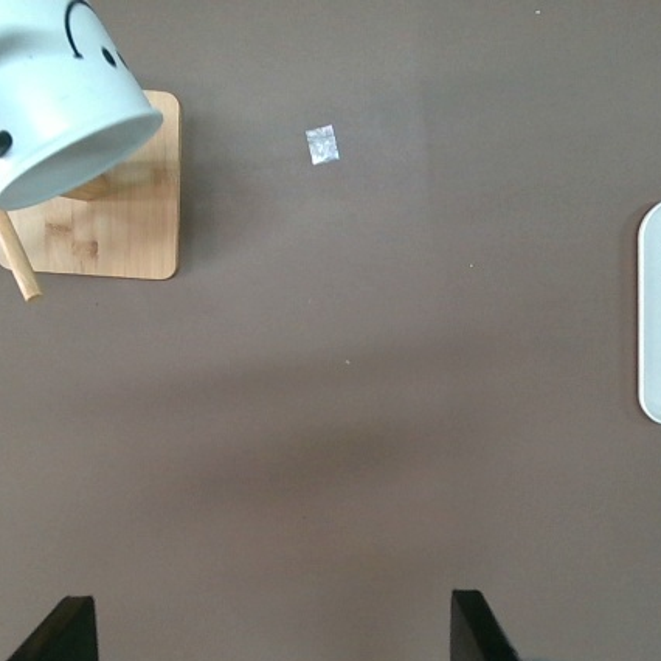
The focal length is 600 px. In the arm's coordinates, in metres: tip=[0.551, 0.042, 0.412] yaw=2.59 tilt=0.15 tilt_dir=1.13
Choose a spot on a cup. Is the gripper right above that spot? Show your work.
Cup: pixel (28, 93)
Where the gripper would land: (296, 340)
Error right in the picture ~ -0.099 m
Error up in the picture ~ 0.157 m
Picture right, in the arm's axes = (cos(yaw), sin(yaw)) = (cos(2.59), sin(2.59)) = (-0.852, 0.524)
Picture up, in the arm's axes = (-sin(yaw), cos(yaw)) = (-0.524, -0.852)
Move = error right * picture right + error up * picture up = -0.099 * (-0.852, 0.524) + 0.157 * (-0.524, -0.852) = (0.002, -0.186) m
Goal = tip + move = (0.551, 0.042) + (0.002, -0.186) = (0.553, -0.144) m
Length of the move = sqrt(0.002**2 + (-0.186)**2) = 0.186 m
Lined up (within 0.02 m)? 0.186 >= 0.02, so no
